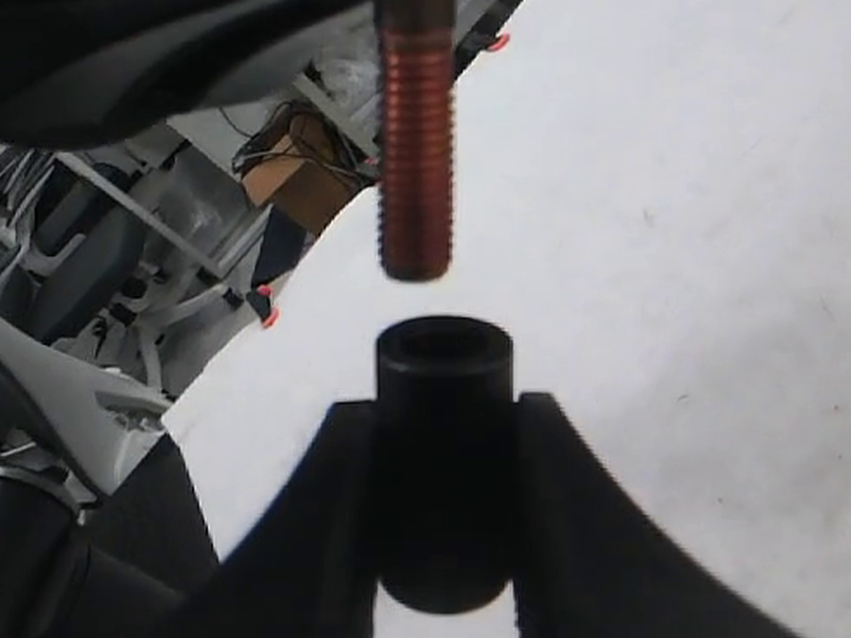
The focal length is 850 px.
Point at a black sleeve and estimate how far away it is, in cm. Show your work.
Location: (444, 392)
Edge pixels: (442, 316), (442, 612)
Size in the image = 612 - 316 = 296 px
Real size ≈ 3.6 cm
Distance = focal length * real size / size in the image = 850 * 3.6 / 296 = 10.3 cm
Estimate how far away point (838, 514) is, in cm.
30.0
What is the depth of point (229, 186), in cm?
352.6
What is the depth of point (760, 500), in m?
0.32
